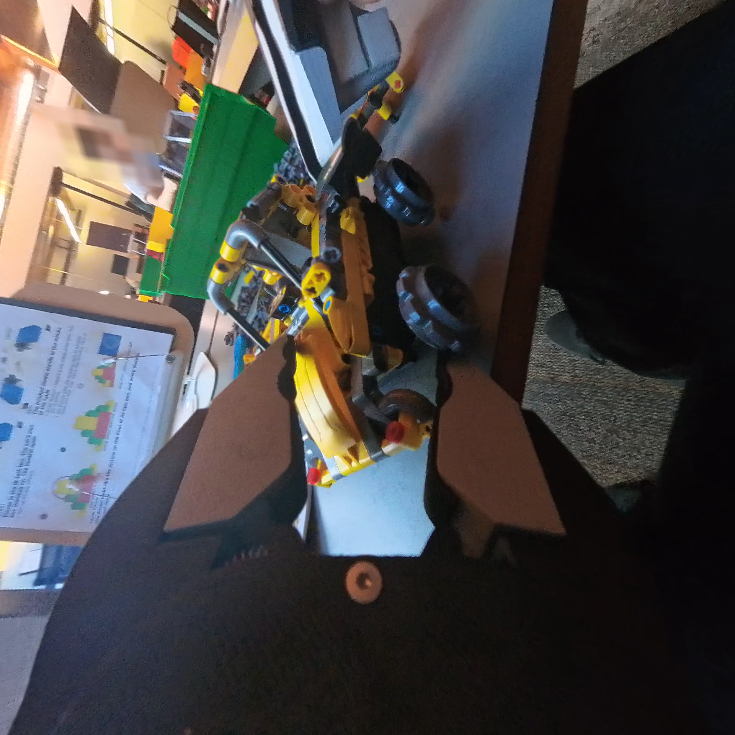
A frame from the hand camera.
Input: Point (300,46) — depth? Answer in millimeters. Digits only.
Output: 137
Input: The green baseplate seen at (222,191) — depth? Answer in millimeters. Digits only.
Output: 424
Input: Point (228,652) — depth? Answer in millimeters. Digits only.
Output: 43
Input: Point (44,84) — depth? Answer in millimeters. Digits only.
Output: 4500
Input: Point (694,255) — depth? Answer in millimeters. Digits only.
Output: 169
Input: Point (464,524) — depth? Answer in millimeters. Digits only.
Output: 67
